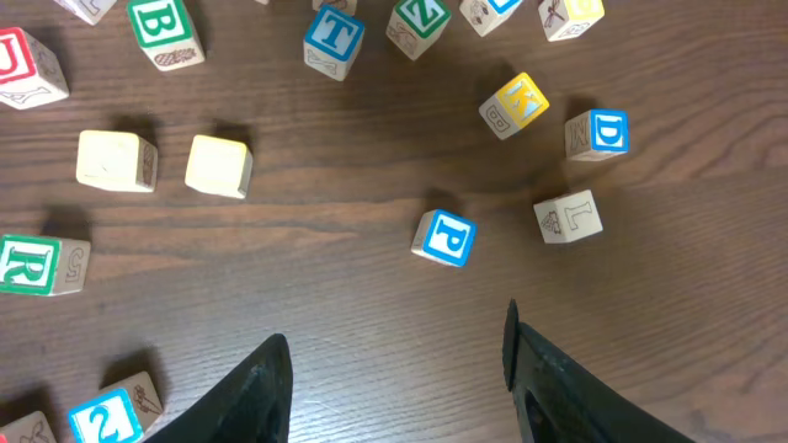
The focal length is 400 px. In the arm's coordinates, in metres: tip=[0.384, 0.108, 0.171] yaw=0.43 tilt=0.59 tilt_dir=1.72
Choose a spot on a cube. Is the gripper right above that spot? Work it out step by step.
Cube: pixel (33, 86)
Spot straight below the gripper: (342, 308)
Error right in the image ≈ -0.180 m
Error up in the image ≈ 0.126 m
Image right, in the arm's axes = (cos(yaw), sin(yaw)) = (cos(0.43), sin(0.43)) = (0.909, 0.417)
Image up, in the arm's axes = (-sin(yaw), cos(yaw)) = (-0.417, 0.909)
Move = error right × image right + error up × image up = -0.180 × (0.909, 0.417) + 0.126 × (-0.417, 0.909) = (-0.216, 0.039) m
New position = tip + move = (0.384, 0.108) + (-0.216, 0.039) = (0.168, 0.147) m
Length of the move = √((-0.216)² + 0.039²) = 0.219 m
Lined up (within 0.02 m)? 0.219 ≥ 0.02, so no
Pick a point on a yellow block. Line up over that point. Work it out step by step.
Yellow block: pixel (521, 97)
Spot straight below the gripper: (342, 308)
Error right in the image ≈ 0.116 m
Error up in the image ≈ 0.143 m
Image right, in the arm's axes = (cos(yaw), sin(yaw)) = (cos(0.43), sin(0.43)) = (0.909, 0.417)
Image up, in the arm's axes = (-sin(yaw), cos(yaw)) = (-0.417, 0.909)
Move = error right × image right + error up × image up = 0.116 × (0.909, 0.417) + 0.143 × (-0.417, 0.909) = (0.046, 0.178) m
New position = tip + move = (0.384, 0.108) + (0.046, 0.178) = (0.430, 0.286) m
Length of the move = √(0.046² + 0.178²) = 0.184 m
Lined up already (within 0.02 m)? 0.184 ≥ 0.02, so no
